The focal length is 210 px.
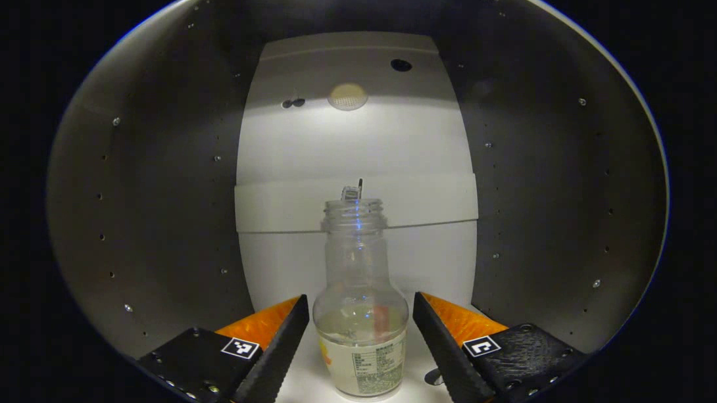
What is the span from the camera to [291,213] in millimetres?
260

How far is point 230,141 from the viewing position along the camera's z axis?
25.5cm

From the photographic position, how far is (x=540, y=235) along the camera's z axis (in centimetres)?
14.0

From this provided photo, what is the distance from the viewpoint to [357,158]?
0.876ft

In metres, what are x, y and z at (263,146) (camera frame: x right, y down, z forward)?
(-0.136, -0.090, 0.269)

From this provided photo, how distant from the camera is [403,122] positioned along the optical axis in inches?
10.70

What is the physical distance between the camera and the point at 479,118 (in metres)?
0.227

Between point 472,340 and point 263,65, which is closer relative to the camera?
point 472,340

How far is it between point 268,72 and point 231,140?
0.517ft

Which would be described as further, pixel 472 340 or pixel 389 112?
pixel 389 112

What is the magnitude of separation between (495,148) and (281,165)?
0.901 feet

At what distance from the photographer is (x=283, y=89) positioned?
276 mm

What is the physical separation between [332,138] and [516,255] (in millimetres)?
279

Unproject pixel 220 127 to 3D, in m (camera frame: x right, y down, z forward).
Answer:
(-0.191, -0.117, 0.229)

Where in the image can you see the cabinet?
[162,183]

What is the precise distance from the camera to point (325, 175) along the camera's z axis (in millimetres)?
265

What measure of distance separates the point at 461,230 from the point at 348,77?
0.309m
